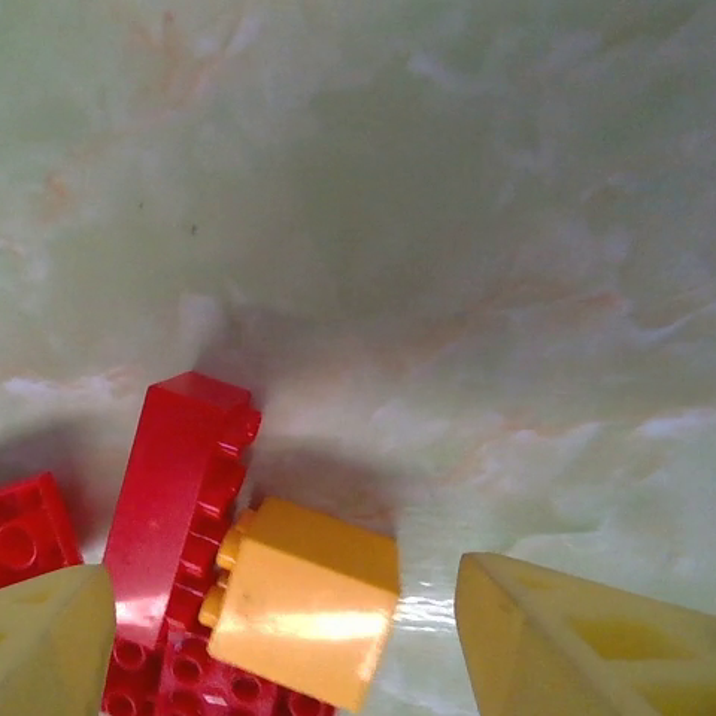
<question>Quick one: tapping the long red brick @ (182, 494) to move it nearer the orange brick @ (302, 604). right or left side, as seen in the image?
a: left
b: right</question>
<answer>a: left</answer>
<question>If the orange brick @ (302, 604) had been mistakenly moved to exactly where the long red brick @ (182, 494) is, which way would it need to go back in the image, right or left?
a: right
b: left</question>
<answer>a: right</answer>
